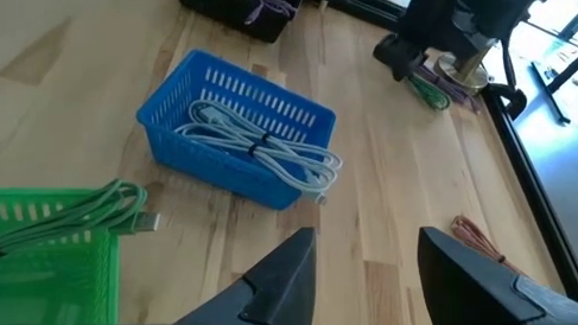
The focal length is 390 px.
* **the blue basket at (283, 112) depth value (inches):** 15.8
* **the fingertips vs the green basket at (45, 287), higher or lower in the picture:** higher
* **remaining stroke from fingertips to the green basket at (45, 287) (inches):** 4.6
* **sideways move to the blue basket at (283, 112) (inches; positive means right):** -2.6
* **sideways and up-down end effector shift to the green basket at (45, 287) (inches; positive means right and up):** [-8.1, -4.1]
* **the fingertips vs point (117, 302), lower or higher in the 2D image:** higher
